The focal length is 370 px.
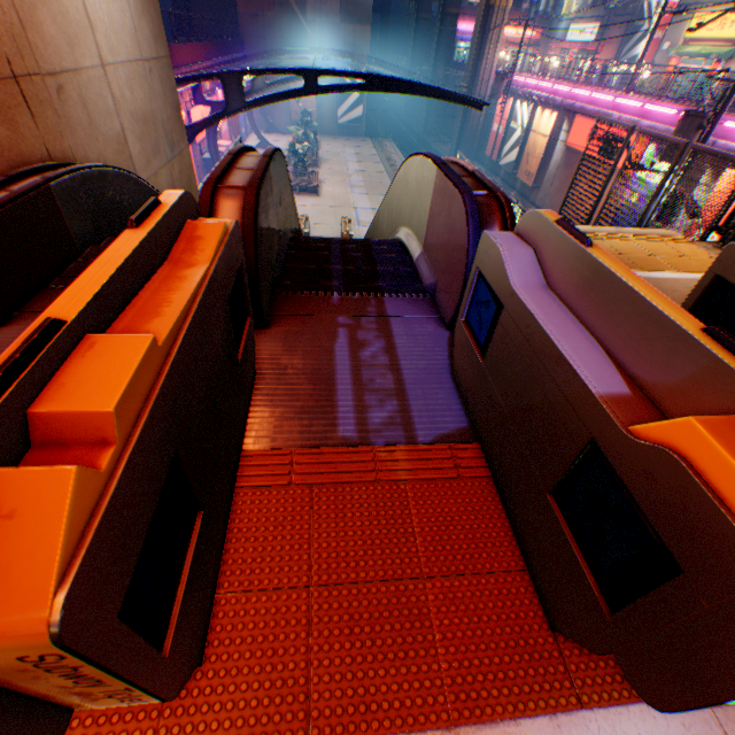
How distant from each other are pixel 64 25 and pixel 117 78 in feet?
3.71

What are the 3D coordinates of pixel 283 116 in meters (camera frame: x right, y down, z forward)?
(-8.92, -26.52, 38.84)

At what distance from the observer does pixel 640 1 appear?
1294 inches

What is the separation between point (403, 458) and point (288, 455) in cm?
68

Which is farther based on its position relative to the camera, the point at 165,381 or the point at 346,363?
the point at 346,363

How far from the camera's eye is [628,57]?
112 ft

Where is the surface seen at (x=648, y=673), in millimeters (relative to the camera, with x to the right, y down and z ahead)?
(855, 932, 1119)

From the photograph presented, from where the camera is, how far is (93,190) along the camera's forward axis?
12.8ft

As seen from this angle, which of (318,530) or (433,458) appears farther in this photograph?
(433,458)

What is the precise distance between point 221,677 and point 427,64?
221 feet

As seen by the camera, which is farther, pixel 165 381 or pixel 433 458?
pixel 433 458

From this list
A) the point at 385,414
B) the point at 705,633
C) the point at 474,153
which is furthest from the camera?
the point at 474,153

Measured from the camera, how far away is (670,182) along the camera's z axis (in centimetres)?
607

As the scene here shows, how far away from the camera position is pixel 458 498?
2033mm

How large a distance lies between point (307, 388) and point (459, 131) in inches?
1533

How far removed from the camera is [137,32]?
5.88 metres

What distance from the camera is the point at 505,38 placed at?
176ft

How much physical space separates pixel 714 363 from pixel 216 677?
2037 millimetres

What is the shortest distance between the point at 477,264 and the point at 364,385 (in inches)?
43.4

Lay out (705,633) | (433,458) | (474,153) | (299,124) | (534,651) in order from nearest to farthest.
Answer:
(705,633) < (534,651) < (433,458) < (299,124) < (474,153)

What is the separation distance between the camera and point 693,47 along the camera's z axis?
25.9 m

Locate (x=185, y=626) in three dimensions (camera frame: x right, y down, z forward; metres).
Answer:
(-0.62, 0.88, 1.24)

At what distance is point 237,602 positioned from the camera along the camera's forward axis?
1.58 meters
